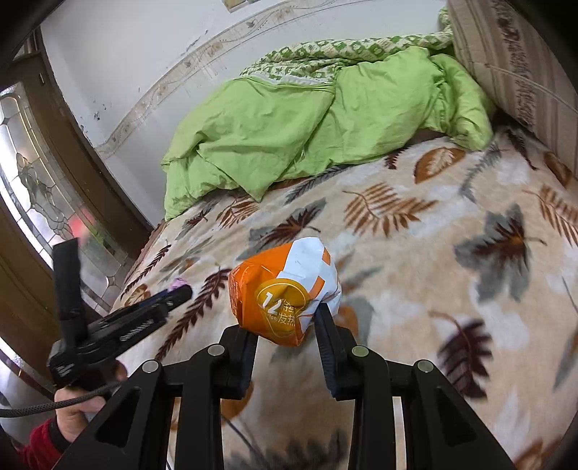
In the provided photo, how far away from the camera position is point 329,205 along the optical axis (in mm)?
402

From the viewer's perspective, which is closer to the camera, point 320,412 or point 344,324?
point 320,412

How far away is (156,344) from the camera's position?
12.79 inches

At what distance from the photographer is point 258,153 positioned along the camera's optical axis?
1.620 ft

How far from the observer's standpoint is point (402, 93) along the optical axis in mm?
356

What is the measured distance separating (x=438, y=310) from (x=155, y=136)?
46.28 inches

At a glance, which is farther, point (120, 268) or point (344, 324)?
point (120, 268)

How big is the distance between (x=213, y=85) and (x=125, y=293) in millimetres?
820

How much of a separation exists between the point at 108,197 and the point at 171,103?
578 mm

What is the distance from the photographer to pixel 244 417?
0.184 metres

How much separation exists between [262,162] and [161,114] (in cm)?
69.3

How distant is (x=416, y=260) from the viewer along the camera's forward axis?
235mm

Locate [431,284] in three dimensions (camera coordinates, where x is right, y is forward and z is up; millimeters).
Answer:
(161, 204, -38)

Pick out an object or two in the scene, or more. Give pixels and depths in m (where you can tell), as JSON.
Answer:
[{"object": "dark wood-framed leaded-glass window", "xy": [32, 180]}, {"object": "faded ornamental border strip", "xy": [161, 90], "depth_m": 0.671}]

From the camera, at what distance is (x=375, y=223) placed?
1.030ft

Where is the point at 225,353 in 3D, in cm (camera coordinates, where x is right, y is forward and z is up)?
(-2.3, 7.6, -4.0)

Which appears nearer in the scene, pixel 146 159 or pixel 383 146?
pixel 383 146

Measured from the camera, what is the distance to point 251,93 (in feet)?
1.612
